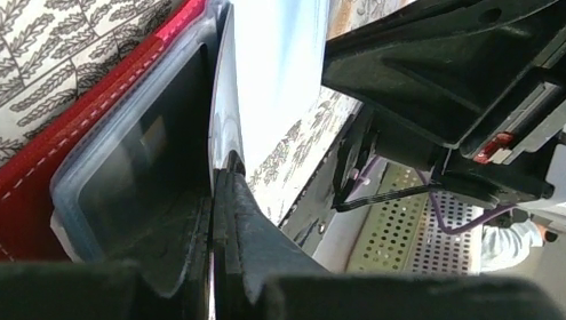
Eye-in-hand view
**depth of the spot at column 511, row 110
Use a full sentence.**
Relative to the camera, the spot at column 511, row 110 sits at a depth of 221 millimeters.

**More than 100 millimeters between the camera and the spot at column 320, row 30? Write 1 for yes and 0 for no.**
1

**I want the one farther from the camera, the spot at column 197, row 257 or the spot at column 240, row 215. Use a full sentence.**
Of the spot at column 197, row 257 and the spot at column 240, row 215, the one sitting further away is the spot at column 240, row 215.

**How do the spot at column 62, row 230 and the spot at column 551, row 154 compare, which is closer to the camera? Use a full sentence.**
Comparing how far the spot at column 62, row 230 and the spot at column 551, row 154 are from the camera, the nearer is the spot at column 62, row 230.

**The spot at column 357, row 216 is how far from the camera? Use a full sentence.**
From the lens, the spot at column 357, row 216 is about 769 millimeters away.

